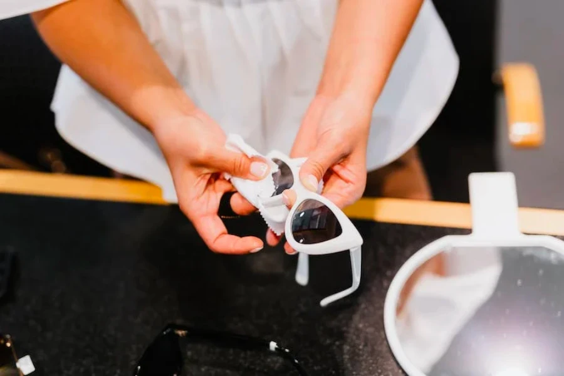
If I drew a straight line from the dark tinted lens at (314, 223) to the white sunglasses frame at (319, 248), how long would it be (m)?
About 0.029 m
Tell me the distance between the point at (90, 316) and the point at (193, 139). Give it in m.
About 0.245 m
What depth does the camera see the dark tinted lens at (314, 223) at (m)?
About 0.920 m
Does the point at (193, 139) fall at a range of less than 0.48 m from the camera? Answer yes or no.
No
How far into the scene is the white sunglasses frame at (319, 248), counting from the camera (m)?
About 0.906 m
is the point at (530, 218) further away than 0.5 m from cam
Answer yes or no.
Yes
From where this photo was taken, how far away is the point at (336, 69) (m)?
About 1.067 m
